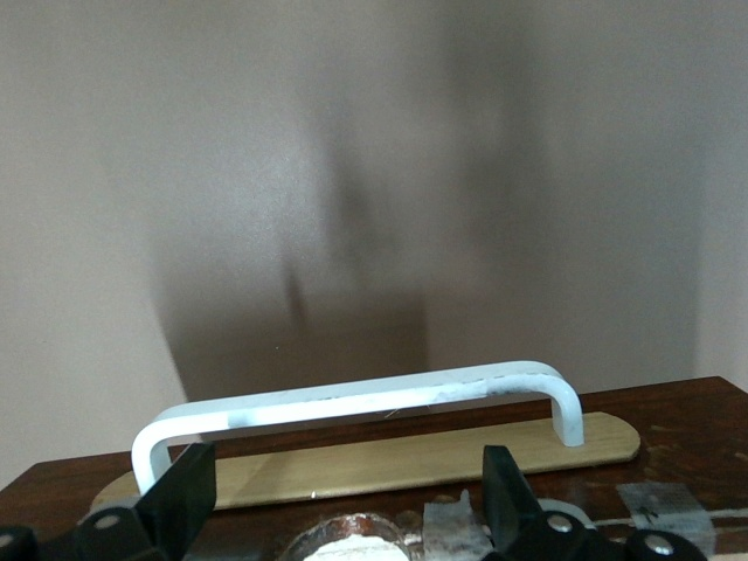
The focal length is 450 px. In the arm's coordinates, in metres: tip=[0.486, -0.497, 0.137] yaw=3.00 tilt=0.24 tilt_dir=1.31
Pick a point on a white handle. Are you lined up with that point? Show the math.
White handle: pixel (473, 382)
Going straight down, the gripper lands at: (349, 456)
Gap right in the picture ≈ 0.045 m
Gap up in the picture ≈ 0.028 m
Picture right, in the arm's axes = (cos(yaw), sin(yaw)) = (cos(3.00), sin(3.00)) = (-0.990, 0.141)
Picture up, in the arm's axes = (-sin(yaw), cos(yaw)) = (-0.141, -0.990)
Move = gap right × picture right + gap up × picture up = 0.045 × (-0.990, 0.141) + 0.028 × (-0.141, -0.990) = (-0.048, -0.021) m
Goal = tip + move = (0.486, -0.497) + (-0.048, -0.021) = (0.438, -0.518) m
Length of the move = √((-0.048)² + (-0.021)²) = 0.052 m
Lined up (within 0.02 m)? 0.052 ≥ 0.02, so no
